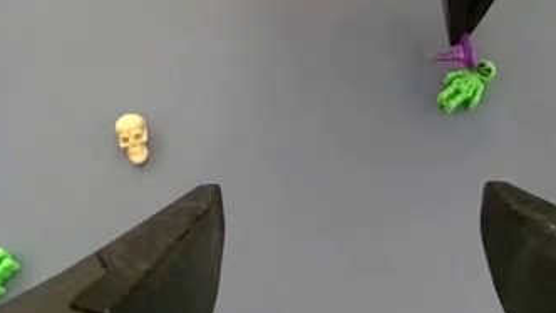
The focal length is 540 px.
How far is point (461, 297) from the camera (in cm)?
23.5
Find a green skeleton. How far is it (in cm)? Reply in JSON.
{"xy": [461, 94], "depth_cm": 27.1}
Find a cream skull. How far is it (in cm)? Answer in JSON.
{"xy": [129, 126], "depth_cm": 25.8}
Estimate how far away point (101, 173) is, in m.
0.261
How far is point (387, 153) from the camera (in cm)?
26.5
